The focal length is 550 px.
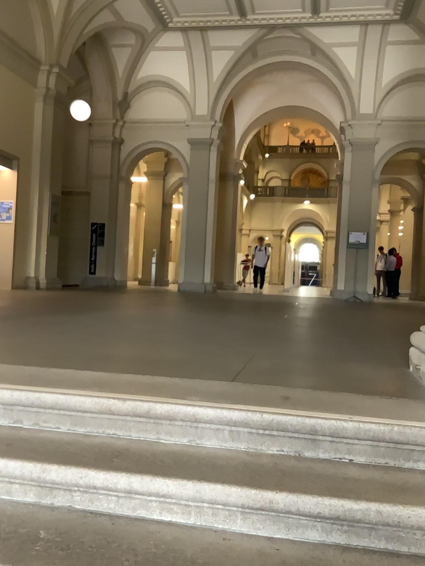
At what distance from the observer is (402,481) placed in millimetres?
1664

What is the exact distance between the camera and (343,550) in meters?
1.57

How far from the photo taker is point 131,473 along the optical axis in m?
1.69

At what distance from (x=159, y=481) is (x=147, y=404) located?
371mm

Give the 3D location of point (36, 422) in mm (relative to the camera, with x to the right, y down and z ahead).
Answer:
(-652, 519, 2053)

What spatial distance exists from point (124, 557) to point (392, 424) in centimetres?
96

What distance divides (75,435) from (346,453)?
3.07 feet

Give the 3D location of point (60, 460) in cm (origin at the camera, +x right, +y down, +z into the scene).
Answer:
(-48, 56, 174)

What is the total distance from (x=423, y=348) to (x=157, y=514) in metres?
1.68

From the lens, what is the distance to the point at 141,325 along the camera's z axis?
431cm

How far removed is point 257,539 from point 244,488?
0.46 feet

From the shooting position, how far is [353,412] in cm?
195

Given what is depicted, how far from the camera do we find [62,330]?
3.83m

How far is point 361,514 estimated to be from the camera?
1556 mm

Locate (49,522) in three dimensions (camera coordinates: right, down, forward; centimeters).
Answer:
(-48, 70, 163)

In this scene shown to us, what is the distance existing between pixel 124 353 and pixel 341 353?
130cm

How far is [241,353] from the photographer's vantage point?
3175 mm

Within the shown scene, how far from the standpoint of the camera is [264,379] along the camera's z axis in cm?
247
